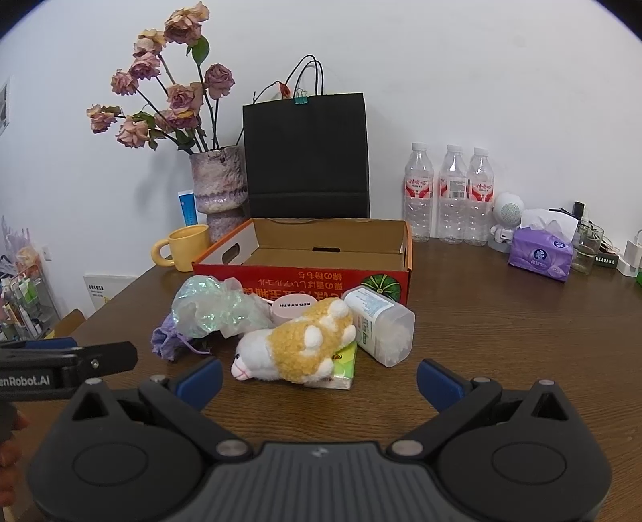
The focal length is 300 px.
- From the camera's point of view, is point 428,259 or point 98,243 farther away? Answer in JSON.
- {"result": "point 98,243"}
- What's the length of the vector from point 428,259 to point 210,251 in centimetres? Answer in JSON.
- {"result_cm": 41.7}
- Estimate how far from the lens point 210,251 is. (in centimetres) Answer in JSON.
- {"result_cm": 49.0}
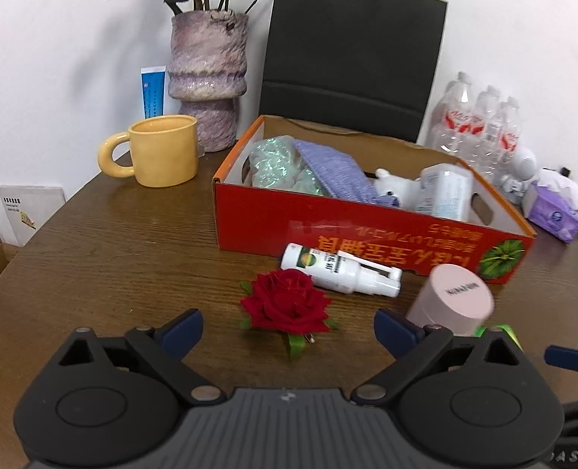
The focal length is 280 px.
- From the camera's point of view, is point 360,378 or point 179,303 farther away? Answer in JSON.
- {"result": "point 179,303"}
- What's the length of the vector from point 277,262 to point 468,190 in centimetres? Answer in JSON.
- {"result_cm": 19.9}
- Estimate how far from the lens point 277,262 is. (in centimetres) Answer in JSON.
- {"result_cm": 25.3}
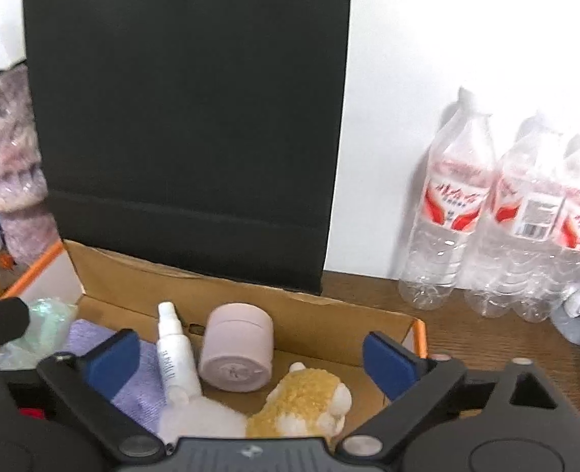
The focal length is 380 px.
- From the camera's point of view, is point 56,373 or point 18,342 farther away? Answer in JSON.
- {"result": "point 18,342"}
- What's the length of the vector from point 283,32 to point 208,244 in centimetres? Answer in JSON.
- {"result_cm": 17.1}
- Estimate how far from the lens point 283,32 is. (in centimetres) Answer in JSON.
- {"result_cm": 19.9}
